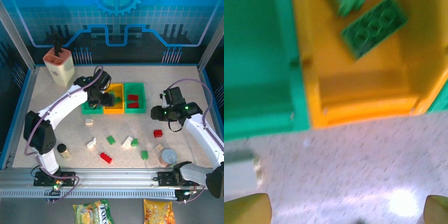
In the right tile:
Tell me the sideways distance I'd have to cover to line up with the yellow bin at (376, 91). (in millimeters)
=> Right: 32 mm
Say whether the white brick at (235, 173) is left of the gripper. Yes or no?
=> Yes
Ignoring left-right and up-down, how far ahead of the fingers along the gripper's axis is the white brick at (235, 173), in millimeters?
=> 101 mm
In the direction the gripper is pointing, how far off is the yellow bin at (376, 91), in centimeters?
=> 16 cm
